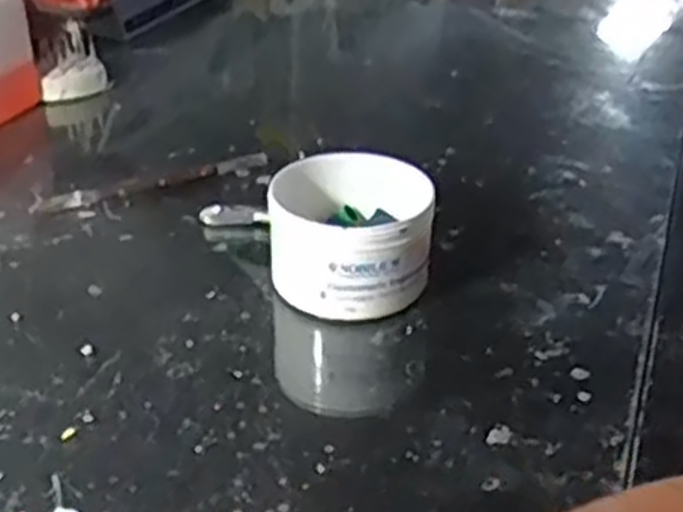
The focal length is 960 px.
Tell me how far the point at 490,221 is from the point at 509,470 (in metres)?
0.221

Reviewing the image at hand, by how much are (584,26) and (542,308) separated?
529 millimetres

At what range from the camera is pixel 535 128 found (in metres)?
0.765

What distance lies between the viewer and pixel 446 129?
756 millimetres

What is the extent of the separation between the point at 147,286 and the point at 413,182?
0.552ft

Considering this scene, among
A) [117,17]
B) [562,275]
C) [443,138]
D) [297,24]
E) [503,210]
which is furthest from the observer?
[297,24]

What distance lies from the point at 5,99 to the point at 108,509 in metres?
0.451

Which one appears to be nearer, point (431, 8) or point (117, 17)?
point (117, 17)

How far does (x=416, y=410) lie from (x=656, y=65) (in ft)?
1.815

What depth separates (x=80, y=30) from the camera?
2.672ft

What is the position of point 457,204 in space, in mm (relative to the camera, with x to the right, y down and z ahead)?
(77, -34, 641)

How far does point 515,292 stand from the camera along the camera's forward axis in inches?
22.04

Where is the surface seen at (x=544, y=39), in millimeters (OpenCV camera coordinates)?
(208, -222, 980)

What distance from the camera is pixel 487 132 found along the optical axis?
2.490ft

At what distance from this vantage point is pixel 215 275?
57.8 cm

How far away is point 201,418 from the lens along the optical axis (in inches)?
18.26

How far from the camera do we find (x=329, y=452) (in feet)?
1.456

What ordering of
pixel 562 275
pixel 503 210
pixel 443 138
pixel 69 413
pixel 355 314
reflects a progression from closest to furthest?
pixel 69 413 → pixel 355 314 → pixel 562 275 → pixel 503 210 → pixel 443 138

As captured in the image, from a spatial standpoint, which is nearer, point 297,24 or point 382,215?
point 382,215

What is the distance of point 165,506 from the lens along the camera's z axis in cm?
41.5

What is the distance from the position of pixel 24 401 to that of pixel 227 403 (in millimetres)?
99

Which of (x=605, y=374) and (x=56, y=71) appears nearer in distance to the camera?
(x=605, y=374)

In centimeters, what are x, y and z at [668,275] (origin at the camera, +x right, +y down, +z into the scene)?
(19.5, 1.2, 56.9)
